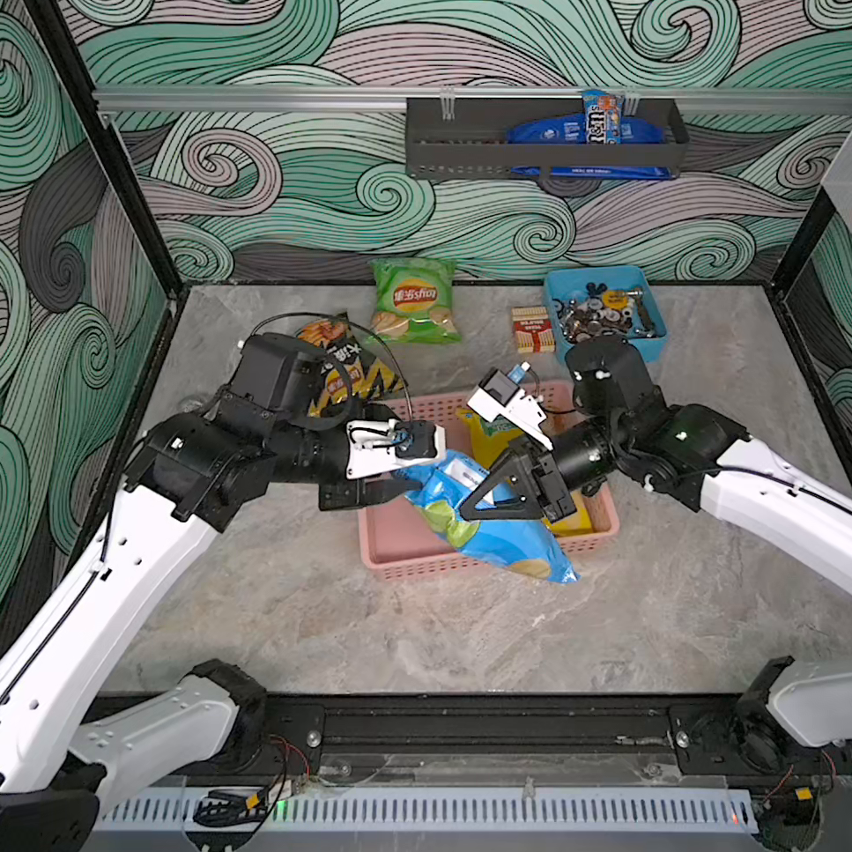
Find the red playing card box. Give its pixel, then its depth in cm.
(534, 334), 113.5 cm
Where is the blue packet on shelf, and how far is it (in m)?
(558, 129), 0.949 m
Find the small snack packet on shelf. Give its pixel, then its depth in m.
(603, 108), 0.924 m
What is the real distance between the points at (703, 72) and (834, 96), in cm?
20.8
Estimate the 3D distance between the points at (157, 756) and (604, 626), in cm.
53.9
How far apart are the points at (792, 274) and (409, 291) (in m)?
0.735
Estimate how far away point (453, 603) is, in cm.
85.3
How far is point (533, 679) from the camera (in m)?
0.795
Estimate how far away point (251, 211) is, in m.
1.152
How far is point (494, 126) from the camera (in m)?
0.976
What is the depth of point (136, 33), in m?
0.905
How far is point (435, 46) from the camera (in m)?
0.919
